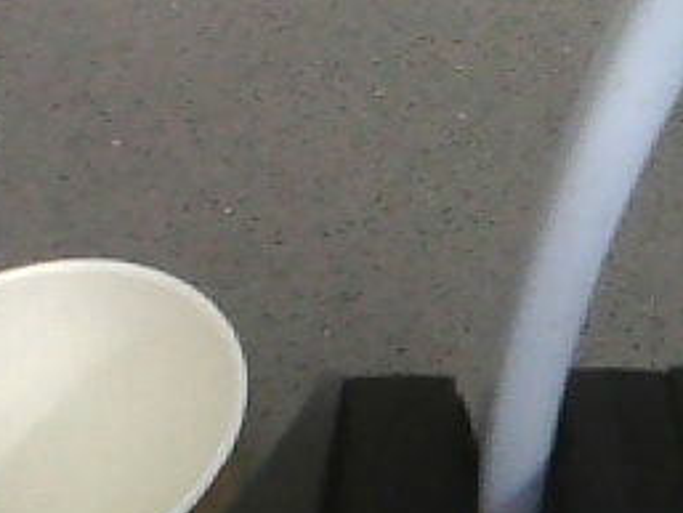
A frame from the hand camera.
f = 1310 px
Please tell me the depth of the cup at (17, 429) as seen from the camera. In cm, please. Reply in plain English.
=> Relative to the camera, the cup at (17, 429) sits at a depth of 34.3 centimetres.
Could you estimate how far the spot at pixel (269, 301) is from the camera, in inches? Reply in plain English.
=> From the lens, the spot at pixel (269, 301) is about 19.5 inches away.
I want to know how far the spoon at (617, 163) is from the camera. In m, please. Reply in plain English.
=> The depth of the spoon at (617, 163) is 0.103 metres.
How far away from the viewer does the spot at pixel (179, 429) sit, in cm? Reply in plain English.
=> In camera coordinates, the spot at pixel (179, 429) has a depth of 32.4 centimetres.
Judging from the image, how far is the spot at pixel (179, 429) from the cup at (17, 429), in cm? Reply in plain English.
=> The straight-line distance between the spot at pixel (179, 429) and the cup at (17, 429) is 4.5 centimetres.
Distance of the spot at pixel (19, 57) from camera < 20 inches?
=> No.
